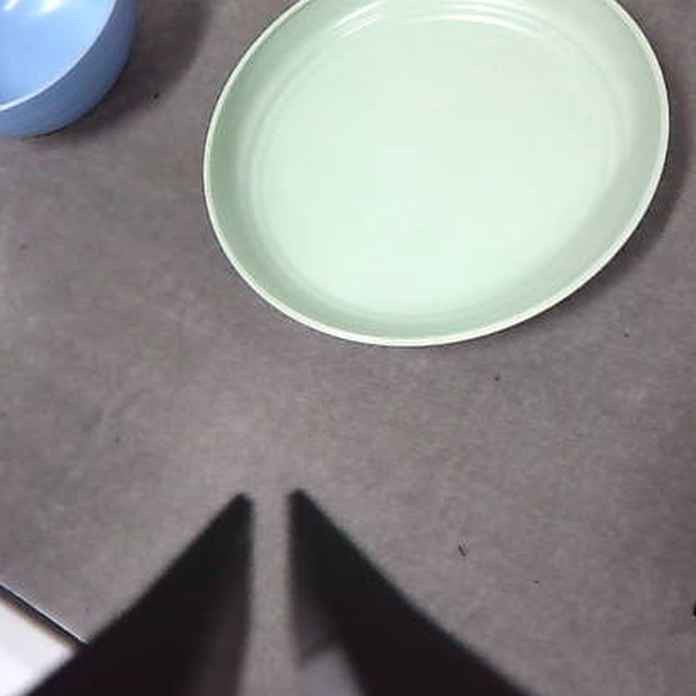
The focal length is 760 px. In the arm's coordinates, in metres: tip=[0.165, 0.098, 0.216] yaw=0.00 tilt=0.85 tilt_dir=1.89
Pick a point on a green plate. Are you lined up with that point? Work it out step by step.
Green plate: at (436, 146)
Where the gripper would land if lowered vertically: (435, 611)
Error right in the picture ~ 0.017 m
Error up in the picture ~ 0.205 m
Picture right, in the arm's axes = (cos(yaw), sin(yaw)) = (cos(0.00), sin(0.00)) = (1.000, 0.000)
Picture up, in the arm's axes = (-sin(yaw), cos(yaw)) = (0.000, 1.000)
Move = error right * picture right + error up * picture up = 0.017 * (1.000, 0.000) + 0.205 * (0.000, 1.000) = (0.017, 0.205) m
Goal = tip + move = (0.165, 0.098) + (0.017, 0.205) = (0.182, 0.303) m
Distance to move = sqrt(0.017**2 + 0.205**2) = 0.206 m
Lined up (within 0.02 m)? 0.206 >= 0.02, so no
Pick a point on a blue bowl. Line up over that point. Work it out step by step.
Blue bowl: at (14, 27)
Where the gripper would land if lowered vertically: (435, 611)
Error right in the picture ~ -0.215 m
Error up in the picture ~ 0.324 m
Picture right, in the arm's axes = (cos(yaw), sin(yaw)) = (cos(0.00), sin(0.00)) = (1.000, 0.000)
Picture up, in the arm's axes = (-sin(yaw), cos(yaw)) = (0.000, 1.000)
Move = error right * picture right + error up * picture up = -0.215 * (1.000, 0.000) + 0.324 * (0.000, 1.000) = (-0.215, 0.324) m
Goal = tip + move = (0.165, 0.098) + (-0.215, 0.324) = (-0.050, 0.422) m
Distance to move = sqrt((-0.215)**2 + 0.324**2) = 0.389 m
Lined up before moving (within 0.02 m)? 0.389 >= 0.02, so no
